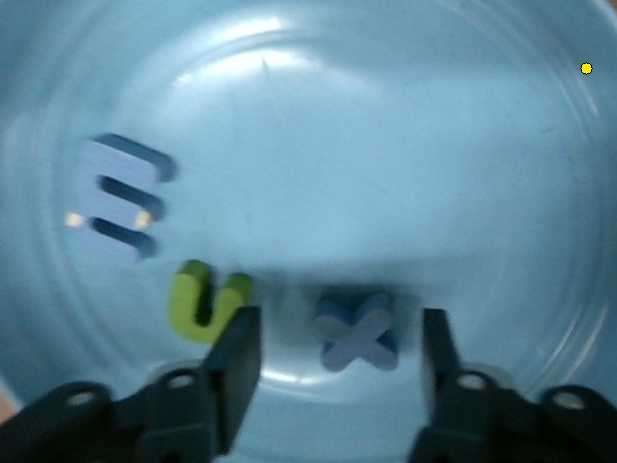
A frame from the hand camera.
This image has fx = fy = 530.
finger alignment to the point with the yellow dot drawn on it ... 62 millimetres to the right and 86 millimetres up.
